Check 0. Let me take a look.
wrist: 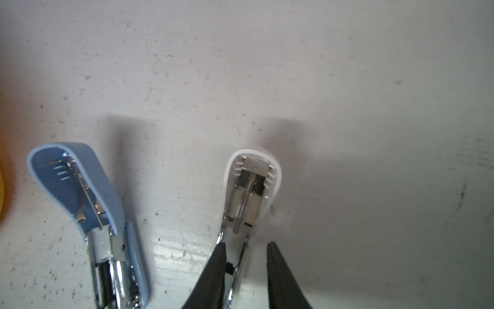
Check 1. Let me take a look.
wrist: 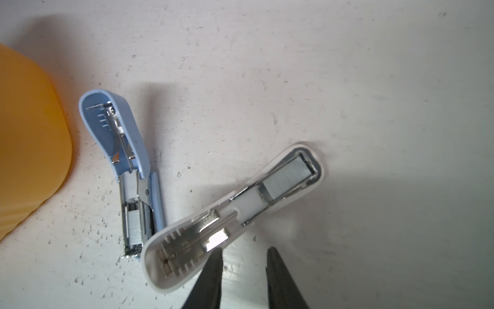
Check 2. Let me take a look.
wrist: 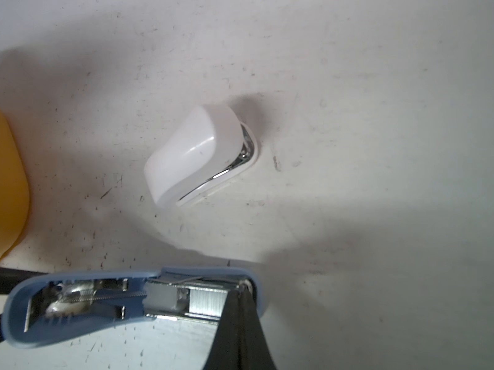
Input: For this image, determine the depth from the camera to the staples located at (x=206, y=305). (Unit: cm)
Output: The staples located at (x=206, y=305) sit about 10.3 cm away.
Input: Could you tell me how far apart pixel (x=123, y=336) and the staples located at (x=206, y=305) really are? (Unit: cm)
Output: Best guess: 7.1 cm.
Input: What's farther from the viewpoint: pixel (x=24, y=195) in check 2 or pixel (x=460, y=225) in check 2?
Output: Probably pixel (x=24, y=195) in check 2.
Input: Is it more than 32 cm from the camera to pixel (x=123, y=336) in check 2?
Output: No.
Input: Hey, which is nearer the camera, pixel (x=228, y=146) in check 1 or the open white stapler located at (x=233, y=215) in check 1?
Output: The open white stapler located at (x=233, y=215) in check 1 is in front.
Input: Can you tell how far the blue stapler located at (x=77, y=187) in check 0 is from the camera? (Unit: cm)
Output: I'd say 10.7 cm.
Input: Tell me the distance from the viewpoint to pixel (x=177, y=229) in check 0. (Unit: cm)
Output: Looks like 12.1 cm.
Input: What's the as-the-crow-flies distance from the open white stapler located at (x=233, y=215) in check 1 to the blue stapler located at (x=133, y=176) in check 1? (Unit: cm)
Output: They're about 7.6 cm apart.
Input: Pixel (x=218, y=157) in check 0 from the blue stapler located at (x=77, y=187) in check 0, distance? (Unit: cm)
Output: I get 8.8 cm.
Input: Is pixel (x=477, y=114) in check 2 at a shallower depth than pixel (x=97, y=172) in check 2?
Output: Yes.
